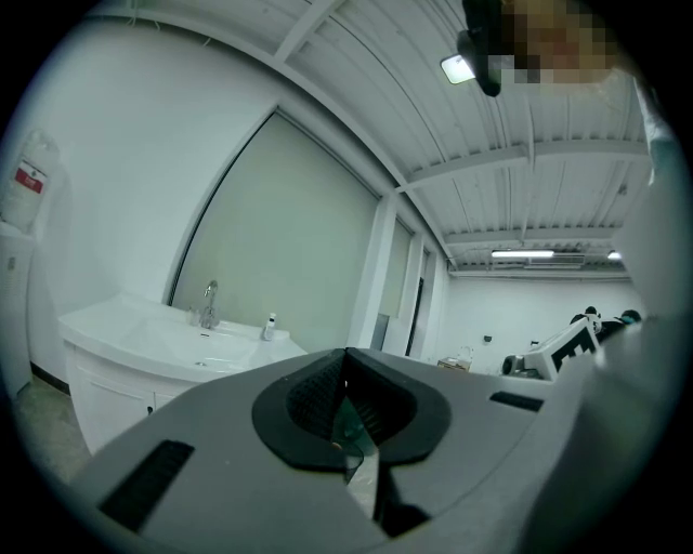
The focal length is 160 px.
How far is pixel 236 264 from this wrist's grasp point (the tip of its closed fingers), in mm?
1046

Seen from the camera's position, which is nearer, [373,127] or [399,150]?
[373,127]

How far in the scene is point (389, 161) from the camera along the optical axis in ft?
4.79

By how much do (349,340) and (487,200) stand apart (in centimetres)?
244.3

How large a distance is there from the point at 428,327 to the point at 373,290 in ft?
5.57

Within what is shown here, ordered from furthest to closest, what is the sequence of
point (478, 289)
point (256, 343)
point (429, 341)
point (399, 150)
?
point (478, 289), point (429, 341), point (399, 150), point (256, 343)

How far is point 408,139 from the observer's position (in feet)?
4.23

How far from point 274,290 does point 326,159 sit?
1254mm

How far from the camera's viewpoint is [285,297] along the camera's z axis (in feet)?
3.68

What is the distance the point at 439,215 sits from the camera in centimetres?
226.7

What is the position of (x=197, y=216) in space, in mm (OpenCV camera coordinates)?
(-813, -327, 691)

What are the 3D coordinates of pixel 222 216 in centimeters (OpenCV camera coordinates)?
(-74.2, -35.9, 82.4)

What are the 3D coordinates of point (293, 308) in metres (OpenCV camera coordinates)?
(-0.377, 0.244, 1.165)

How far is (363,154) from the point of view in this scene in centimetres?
142.5

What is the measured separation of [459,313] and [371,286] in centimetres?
287.9

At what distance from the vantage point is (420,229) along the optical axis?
2315 mm

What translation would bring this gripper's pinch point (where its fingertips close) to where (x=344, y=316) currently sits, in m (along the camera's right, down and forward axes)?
(-0.009, 0.329, 1.398)

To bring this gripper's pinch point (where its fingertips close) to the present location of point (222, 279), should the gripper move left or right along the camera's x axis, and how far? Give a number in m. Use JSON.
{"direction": "left", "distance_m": 0.738}

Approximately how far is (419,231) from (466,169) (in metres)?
1.20

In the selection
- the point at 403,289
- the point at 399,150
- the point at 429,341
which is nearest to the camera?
the point at 399,150

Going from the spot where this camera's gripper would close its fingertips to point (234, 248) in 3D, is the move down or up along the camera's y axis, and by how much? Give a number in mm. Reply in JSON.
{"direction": "up", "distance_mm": 224}

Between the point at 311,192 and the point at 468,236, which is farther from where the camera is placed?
the point at 468,236

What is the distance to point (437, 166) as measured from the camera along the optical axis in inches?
56.30

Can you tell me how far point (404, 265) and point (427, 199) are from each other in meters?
1.00

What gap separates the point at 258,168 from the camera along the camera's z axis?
3.086ft

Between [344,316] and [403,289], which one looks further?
[403,289]

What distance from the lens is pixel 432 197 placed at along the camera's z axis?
195.8cm
